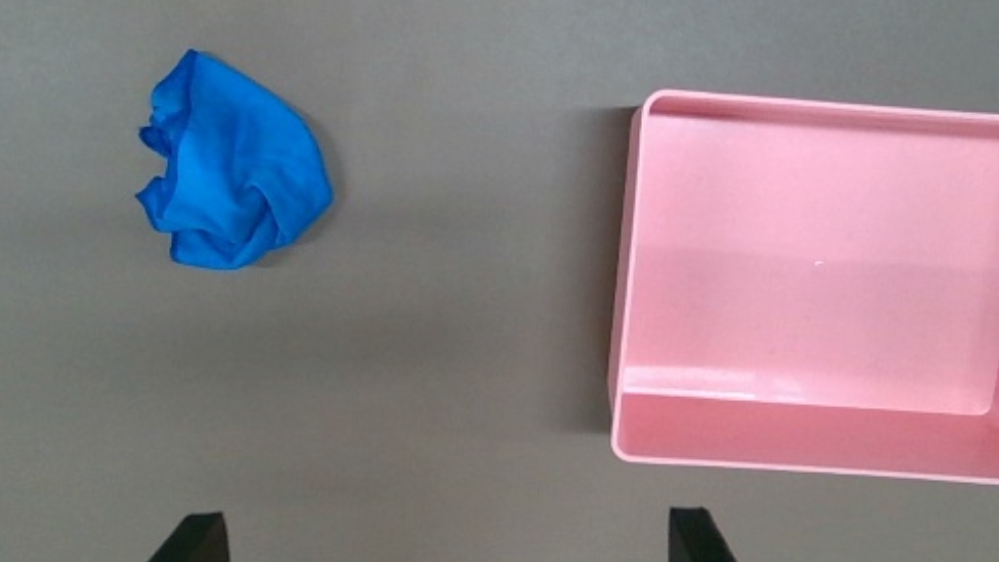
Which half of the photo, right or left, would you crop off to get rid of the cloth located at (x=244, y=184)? left
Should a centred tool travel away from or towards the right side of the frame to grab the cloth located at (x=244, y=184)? away from
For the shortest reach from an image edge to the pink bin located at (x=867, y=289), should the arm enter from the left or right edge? right
